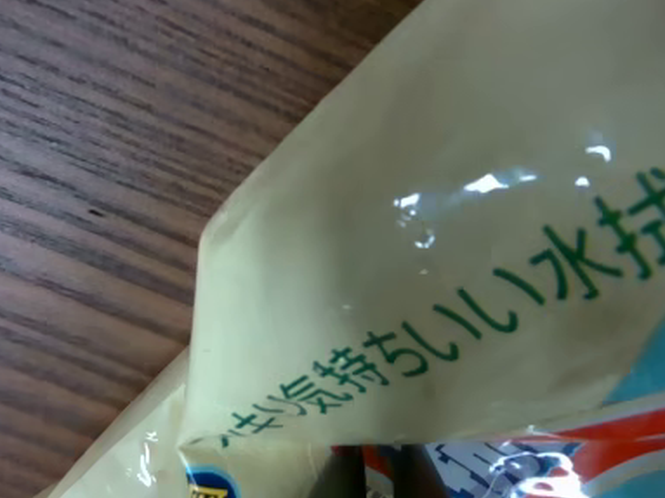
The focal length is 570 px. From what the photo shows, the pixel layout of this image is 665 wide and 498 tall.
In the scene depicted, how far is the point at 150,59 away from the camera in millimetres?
78

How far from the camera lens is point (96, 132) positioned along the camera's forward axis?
83mm

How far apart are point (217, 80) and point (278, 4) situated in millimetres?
13

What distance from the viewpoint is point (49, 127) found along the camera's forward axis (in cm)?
8.2

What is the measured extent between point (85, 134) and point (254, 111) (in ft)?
0.078

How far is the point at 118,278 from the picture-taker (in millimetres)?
94

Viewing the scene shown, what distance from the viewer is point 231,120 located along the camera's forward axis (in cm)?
8.2

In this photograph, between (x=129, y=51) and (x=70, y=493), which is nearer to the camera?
(x=129, y=51)

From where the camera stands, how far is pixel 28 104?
8.1 cm

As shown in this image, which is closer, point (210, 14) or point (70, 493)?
point (210, 14)

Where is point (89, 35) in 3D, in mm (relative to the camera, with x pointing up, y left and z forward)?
(28, 31, 76)

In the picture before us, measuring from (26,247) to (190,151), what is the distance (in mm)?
31

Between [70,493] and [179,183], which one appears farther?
[70,493]

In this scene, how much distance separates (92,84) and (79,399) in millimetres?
59

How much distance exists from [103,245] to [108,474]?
46mm

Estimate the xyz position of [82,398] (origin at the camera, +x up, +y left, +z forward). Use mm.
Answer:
(-27, 46, 106)

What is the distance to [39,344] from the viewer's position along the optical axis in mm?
100

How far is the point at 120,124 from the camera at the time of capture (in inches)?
3.23

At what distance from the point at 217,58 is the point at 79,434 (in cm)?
7.7

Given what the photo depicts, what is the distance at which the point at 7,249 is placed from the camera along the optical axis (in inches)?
3.61

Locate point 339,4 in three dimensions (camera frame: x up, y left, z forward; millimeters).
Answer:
(32, -1, 74)
